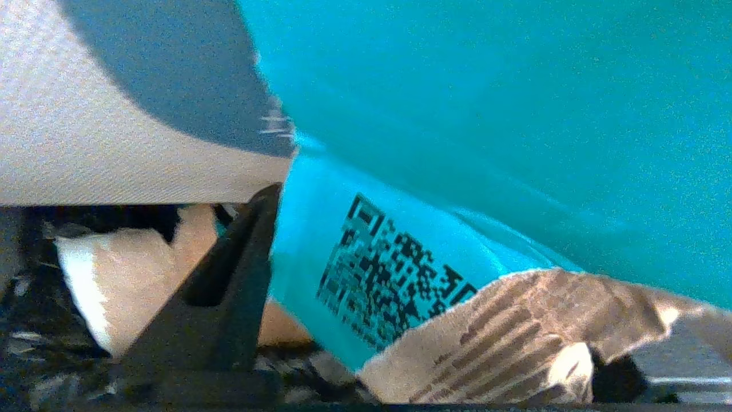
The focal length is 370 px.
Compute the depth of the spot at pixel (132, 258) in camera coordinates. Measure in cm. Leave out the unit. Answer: 24.3
